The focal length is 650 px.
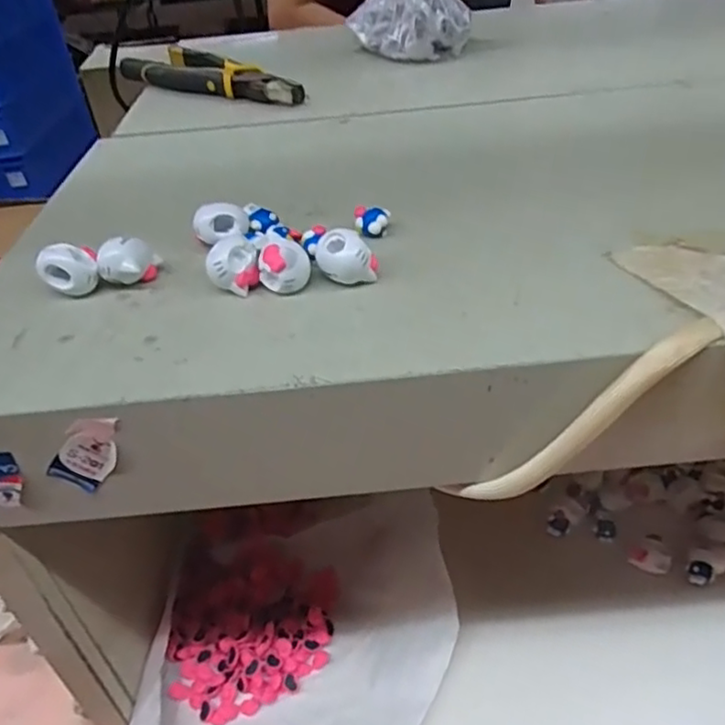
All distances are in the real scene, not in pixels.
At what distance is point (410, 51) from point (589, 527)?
0.428 meters

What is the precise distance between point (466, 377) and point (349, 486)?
0.067m

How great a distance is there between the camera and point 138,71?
59.3 centimetres

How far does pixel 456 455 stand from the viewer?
256 mm

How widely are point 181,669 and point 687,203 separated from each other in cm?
40.2

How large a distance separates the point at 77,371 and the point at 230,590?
0.848ft

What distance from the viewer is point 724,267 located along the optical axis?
26.3cm

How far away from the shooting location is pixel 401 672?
1.307ft

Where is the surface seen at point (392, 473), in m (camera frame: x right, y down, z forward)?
(0.012, 0.044, 0.259)

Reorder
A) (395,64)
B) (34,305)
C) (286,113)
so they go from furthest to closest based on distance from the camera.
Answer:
(395,64) → (286,113) → (34,305)

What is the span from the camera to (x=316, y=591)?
45.2cm

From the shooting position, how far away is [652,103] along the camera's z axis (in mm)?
458

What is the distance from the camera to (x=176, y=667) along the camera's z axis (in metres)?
0.422

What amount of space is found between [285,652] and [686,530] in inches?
11.32

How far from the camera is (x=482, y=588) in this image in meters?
0.451

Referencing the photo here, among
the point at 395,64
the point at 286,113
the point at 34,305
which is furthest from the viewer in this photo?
the point at 395,64

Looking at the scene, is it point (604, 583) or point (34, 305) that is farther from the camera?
point (604, 583)

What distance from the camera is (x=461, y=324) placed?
0.253m

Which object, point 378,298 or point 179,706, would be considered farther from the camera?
point 179,706

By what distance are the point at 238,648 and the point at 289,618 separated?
0.130ft

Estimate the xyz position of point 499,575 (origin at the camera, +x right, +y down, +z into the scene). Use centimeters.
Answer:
(9.6, 14.9, 45.9)

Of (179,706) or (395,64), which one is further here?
(395,64)

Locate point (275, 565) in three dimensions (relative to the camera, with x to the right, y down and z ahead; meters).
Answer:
(-0.062, 0.145, 0.470)
